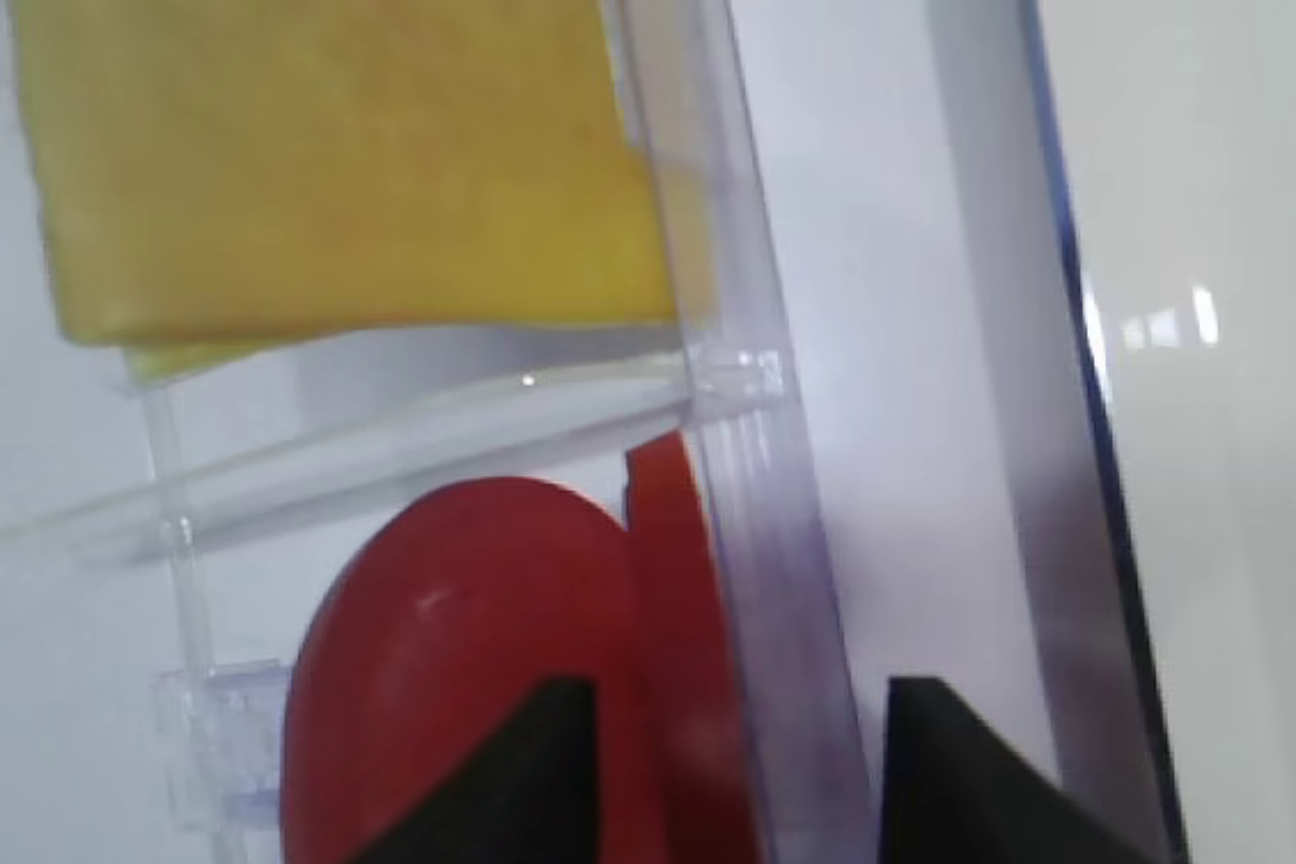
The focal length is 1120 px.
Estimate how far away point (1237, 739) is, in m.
0.153
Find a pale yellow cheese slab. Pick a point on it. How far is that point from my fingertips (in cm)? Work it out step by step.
Where the fingertips would meet: pixel (746, 756), depth ≈ 12.1 cm
Pale yellow cheese slab: pixel (345, 163), depth ≈ 15.2 cm
Ahead = object depth - fingertip depth = 15.2 - 12.1 = 3.1 cm
Right of the fingertips ≈ -5.4 cm
Down from the fingertips ≈ -7.3 cm
Total distance = sqrt(ahead^2 + right^2 + down^2) = sqrt(3.1^2 + (-5.4)^2 + (-7.3)^2) = 9.6 cm
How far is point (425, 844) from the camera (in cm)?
8.3
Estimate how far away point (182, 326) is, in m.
0.140
